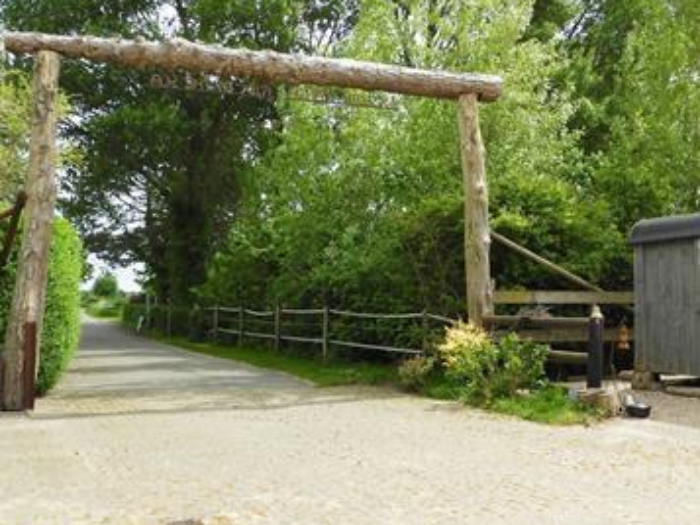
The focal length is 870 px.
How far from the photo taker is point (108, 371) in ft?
57.3

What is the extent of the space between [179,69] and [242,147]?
746 inches

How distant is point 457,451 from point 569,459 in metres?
1.05

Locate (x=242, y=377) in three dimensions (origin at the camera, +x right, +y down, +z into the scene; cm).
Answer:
(-197, 212, 1614)

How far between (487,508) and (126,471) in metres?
3.18

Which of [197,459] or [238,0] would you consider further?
[238,0]

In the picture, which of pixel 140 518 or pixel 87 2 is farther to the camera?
pixel 87 2

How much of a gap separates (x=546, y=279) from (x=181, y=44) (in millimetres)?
7042

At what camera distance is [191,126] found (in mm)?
28081

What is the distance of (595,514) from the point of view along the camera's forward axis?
562 centimetres

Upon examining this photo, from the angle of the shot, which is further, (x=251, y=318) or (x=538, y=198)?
(x=251, y=318)

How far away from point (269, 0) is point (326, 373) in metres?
14.6

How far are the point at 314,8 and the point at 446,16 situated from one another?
11.3 m

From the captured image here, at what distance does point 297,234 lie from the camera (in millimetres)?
18643

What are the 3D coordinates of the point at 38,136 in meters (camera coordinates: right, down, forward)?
(-4.00, -1.63, 11.51)

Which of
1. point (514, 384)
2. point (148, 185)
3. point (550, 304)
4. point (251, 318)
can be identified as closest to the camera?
point (514, 384)

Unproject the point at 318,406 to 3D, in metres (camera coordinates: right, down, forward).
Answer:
(-0.41, 1.94, 11.72)

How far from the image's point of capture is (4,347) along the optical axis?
11346 millimetres

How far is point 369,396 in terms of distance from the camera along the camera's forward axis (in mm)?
12810

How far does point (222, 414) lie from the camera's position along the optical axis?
36.3 ft

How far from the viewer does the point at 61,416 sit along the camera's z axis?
1103 cm

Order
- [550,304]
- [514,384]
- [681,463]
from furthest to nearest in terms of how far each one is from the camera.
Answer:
[550,304] > [514,384] > [681,463]

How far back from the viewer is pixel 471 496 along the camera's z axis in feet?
20.2
